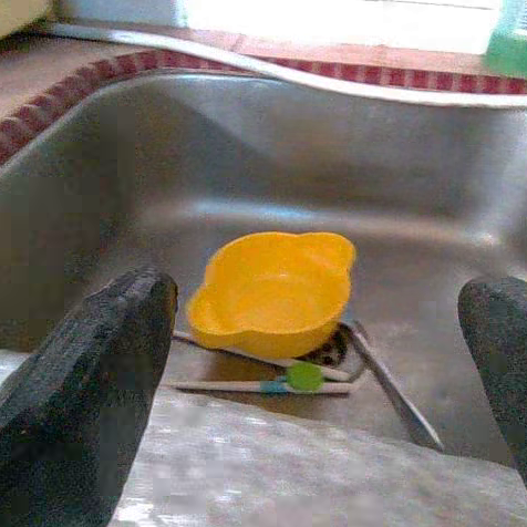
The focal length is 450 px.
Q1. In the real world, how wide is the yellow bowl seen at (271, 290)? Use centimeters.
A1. My estimate is 10.4 centimeters.

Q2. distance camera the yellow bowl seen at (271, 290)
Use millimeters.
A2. The depth is 347 millimeters.

